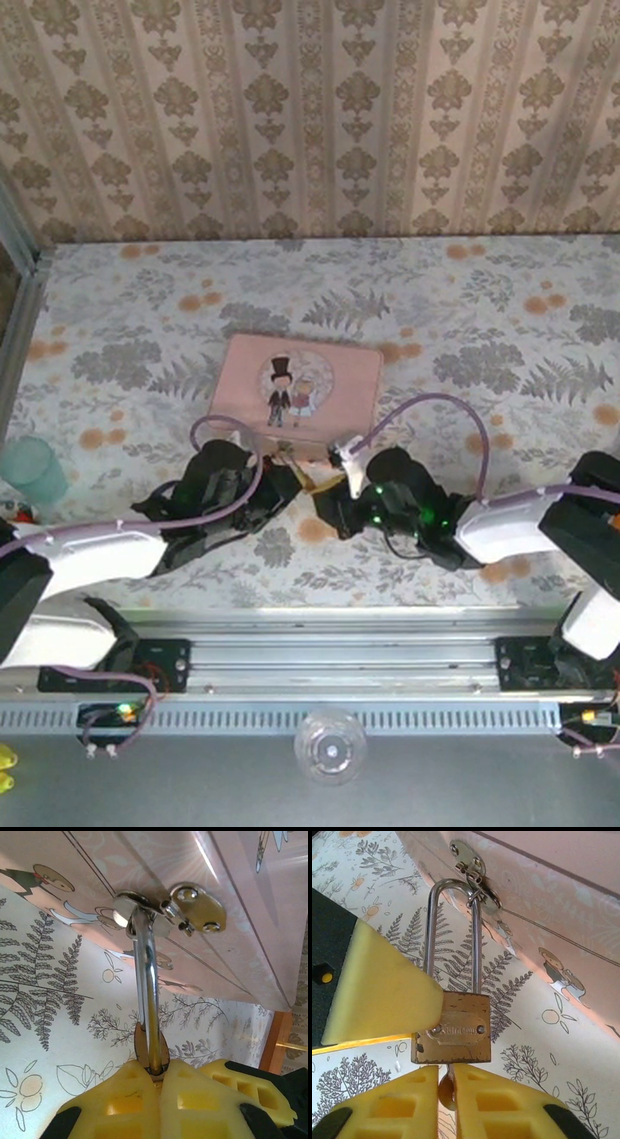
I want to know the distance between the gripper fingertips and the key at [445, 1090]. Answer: roughly 0.4 centimetres
